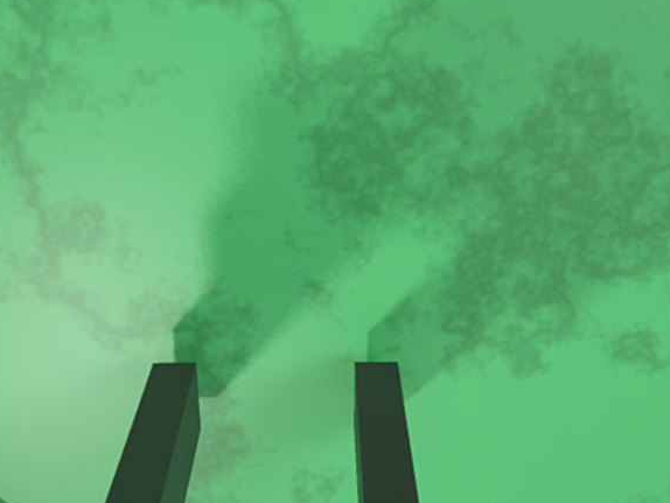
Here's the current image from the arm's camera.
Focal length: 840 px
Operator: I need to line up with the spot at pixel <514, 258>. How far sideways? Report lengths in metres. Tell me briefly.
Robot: 0.048 m to the right to line up with the spot at pixel <514, 258>.
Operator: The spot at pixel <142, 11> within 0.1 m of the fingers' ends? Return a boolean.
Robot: true
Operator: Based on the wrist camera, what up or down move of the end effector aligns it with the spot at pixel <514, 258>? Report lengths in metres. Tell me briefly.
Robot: 0.028 m up relative to the gripper axis.
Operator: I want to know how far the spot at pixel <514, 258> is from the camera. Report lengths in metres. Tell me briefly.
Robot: I'd estimate 0.168 m.
